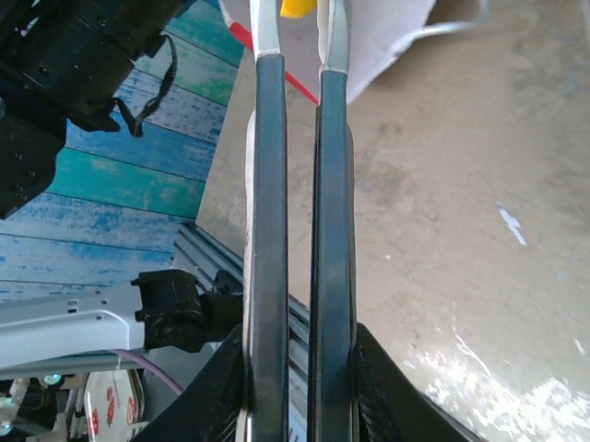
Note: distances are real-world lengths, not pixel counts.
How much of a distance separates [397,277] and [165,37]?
271mm

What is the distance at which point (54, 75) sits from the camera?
8.71 inches

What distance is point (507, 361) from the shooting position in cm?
25.0

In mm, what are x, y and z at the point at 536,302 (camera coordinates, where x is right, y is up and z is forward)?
(164, -57, 243)

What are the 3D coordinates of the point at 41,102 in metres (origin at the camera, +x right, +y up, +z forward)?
(-0.162, 0.075, 0.229)

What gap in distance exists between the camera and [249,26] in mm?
273

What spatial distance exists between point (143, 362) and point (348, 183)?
38.1 cm

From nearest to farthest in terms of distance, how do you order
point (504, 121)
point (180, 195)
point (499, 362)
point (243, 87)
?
point (499, 362), point (504, 121), point (243, 87), point (180, 195)

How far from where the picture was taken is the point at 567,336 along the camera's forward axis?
0.744 feet

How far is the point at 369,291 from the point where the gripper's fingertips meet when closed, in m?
0.268

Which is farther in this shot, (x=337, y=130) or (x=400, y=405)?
(x=337, y=130)

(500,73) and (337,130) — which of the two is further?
(500,73)

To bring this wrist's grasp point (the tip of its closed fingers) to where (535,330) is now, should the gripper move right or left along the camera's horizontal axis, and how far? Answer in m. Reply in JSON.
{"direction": "right", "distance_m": 0.160}

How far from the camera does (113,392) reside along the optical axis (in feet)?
2.758

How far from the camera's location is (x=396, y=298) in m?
0.327

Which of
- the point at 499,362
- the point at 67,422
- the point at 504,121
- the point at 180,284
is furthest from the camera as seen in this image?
the point at 67,422

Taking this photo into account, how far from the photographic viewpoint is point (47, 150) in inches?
9.18

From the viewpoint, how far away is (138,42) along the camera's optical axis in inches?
9.39

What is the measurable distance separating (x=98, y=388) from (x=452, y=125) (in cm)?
103.1

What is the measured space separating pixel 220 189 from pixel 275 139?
0.561 meters

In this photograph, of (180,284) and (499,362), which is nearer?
(499,362)

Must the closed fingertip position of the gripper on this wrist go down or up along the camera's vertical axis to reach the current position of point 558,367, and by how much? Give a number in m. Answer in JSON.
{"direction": "down", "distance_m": 0.062}

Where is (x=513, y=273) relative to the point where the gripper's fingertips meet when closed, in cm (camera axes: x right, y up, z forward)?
(15.5, -0.6, 16.1)

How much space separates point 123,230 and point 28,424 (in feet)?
2.526

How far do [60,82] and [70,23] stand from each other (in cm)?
3.6

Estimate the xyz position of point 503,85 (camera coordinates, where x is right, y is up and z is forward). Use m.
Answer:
(0.166, 0.106, 0.284)

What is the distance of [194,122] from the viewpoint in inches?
27.74
